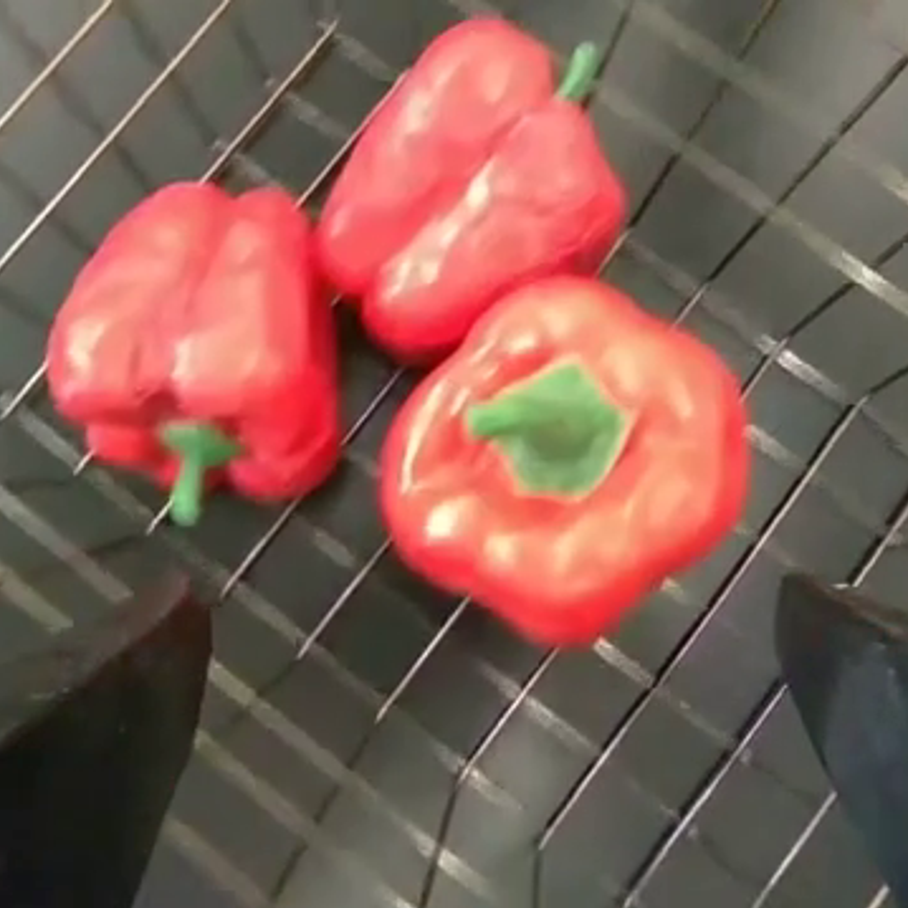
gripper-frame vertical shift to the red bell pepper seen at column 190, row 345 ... up 1.7 cm
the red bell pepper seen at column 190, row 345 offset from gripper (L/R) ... left 6.3 cm
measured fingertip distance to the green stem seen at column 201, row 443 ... 11.4 cm
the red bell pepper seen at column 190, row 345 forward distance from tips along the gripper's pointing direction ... 8.7 cm
